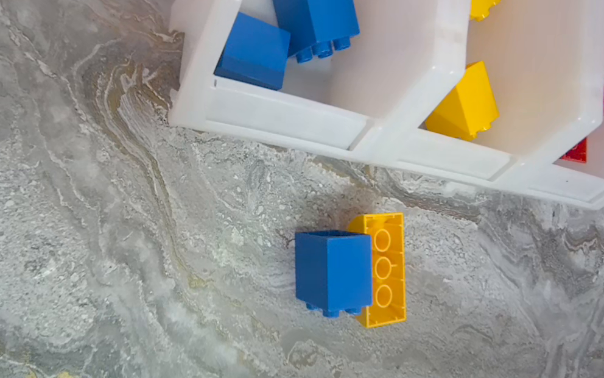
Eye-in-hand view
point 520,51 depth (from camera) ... 311 mm
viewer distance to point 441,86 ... 221 mm
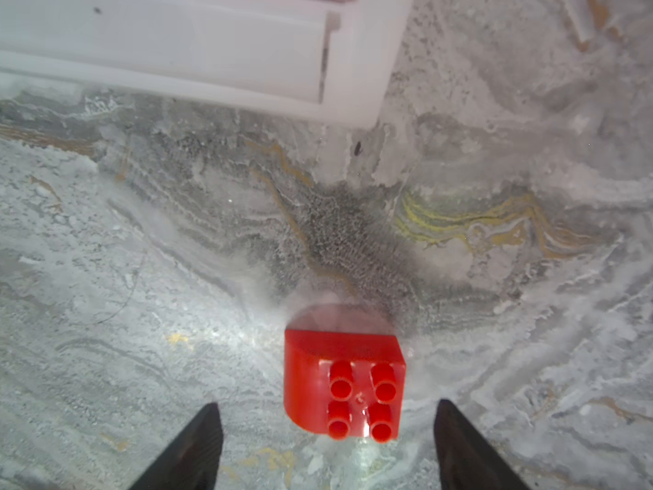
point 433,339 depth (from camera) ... 133 mm
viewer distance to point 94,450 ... 149 mm
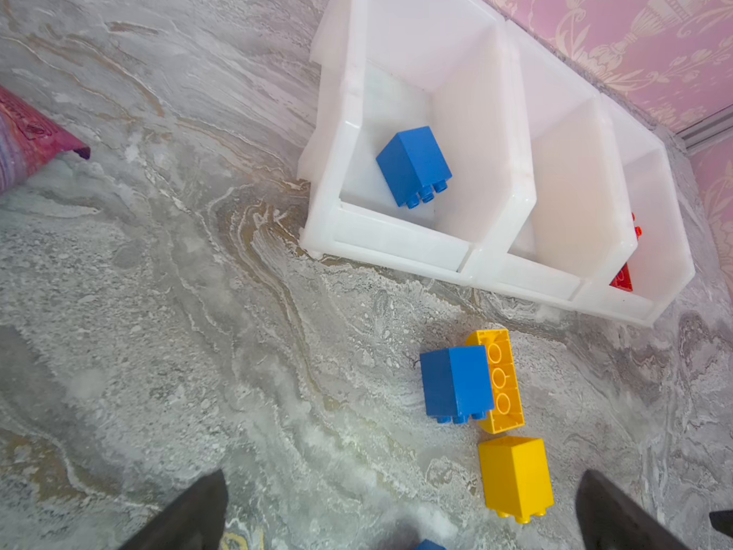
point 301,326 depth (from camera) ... 214 mm
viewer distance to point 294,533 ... 184 mm
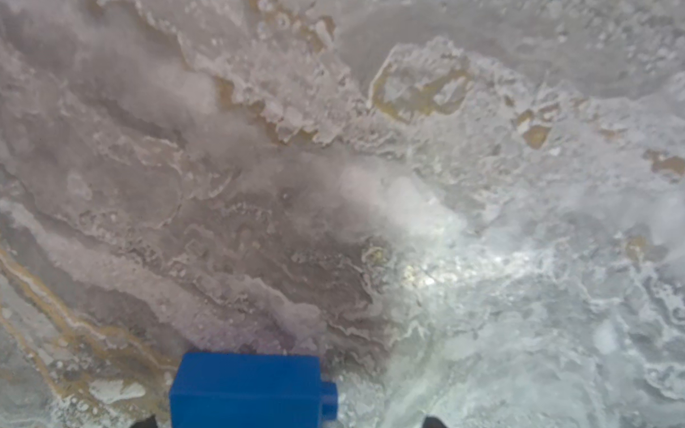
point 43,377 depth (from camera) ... 100 mm
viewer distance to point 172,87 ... 82 mm
